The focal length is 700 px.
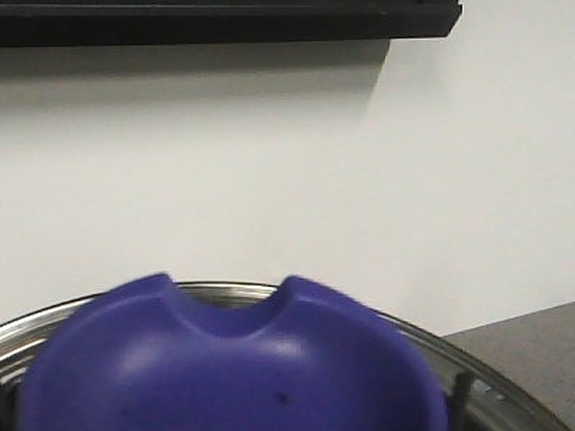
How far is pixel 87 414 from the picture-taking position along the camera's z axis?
8.8cm

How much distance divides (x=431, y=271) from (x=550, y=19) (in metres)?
0.252

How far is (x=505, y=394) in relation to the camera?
0.185 metres

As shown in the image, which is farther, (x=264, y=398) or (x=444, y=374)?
(x=444, y=374)

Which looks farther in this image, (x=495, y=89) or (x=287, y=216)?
(x=495, y=89)

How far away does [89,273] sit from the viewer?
50.8 centimetres

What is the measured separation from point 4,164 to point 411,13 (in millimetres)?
297

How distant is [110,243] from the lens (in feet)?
1.670

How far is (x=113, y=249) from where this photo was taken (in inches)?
20.16

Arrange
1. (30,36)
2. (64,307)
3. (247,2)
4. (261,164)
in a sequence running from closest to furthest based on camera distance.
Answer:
(64,307)
(30,36)
(247,2)
(261,164)

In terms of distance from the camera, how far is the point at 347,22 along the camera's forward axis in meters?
0.482

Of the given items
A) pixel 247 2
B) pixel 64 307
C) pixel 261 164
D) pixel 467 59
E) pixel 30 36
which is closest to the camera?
pixel 64 307

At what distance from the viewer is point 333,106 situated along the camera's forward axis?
0.574 metres

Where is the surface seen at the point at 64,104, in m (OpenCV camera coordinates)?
(-0.149, -0.074, 0.463)

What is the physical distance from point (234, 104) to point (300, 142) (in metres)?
0.068

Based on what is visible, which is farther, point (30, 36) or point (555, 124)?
point (555, 124)

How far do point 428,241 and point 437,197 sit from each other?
0.141 feet

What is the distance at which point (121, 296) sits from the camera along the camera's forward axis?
100 mm

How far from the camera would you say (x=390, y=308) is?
26.47 inches

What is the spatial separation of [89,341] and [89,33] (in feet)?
1.098

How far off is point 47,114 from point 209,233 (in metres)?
0.156

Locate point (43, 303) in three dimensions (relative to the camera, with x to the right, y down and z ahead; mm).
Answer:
(-176, 63, 496)

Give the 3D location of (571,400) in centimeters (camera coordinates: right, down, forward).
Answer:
(24.1, 15.8, 62.5)
